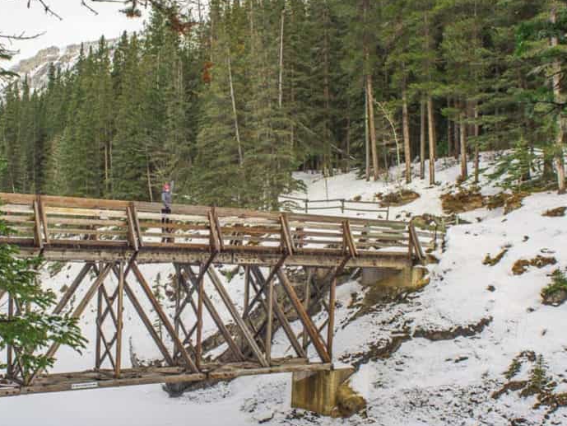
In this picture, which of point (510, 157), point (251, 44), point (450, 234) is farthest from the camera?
point (251, 44)

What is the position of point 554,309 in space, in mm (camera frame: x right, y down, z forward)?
(7307, 2604, 15210)

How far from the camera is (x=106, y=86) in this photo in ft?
160

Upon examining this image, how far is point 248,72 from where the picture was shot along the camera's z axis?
35162 mm

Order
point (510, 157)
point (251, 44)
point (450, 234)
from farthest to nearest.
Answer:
point (251, 44), point (510, 157), point (450, 234)

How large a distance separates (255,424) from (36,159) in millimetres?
51940

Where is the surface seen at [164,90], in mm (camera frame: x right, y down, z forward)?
(-9089, -9389, 41559)

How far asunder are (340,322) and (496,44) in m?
21.7

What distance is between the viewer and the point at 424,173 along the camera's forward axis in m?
34.6

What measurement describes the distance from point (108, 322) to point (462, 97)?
23.0 meters

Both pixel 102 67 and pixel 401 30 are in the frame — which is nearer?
pixel 401 30

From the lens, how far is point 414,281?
60.7 ft

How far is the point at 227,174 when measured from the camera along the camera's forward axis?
3010cm

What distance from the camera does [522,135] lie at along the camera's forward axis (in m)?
26.1

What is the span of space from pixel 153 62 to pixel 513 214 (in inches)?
1435

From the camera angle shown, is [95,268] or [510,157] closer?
[95,268]

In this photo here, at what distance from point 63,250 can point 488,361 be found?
35.8 ft

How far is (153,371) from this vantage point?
12574 mm

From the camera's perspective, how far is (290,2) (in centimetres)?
4866

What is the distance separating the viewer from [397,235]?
743 inches

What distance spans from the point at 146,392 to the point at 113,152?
82.2 feet

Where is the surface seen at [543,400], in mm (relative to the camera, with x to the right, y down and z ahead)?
(5891, 4242, 12760)

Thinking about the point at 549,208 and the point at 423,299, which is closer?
the point at 423,299
